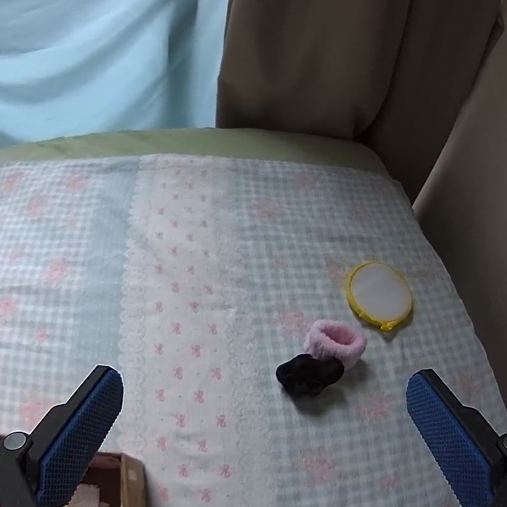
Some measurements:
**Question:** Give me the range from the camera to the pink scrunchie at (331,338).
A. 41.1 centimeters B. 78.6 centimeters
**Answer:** A. 41.1 centimeters

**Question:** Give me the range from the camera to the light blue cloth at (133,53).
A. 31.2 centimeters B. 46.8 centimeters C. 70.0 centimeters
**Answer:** C. 70.0 centimeters

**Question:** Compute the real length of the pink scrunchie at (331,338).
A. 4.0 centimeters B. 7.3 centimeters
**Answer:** B. 7.3 centimeters

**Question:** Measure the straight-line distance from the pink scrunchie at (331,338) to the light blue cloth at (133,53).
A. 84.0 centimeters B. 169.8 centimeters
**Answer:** A. 84.0 centimeters

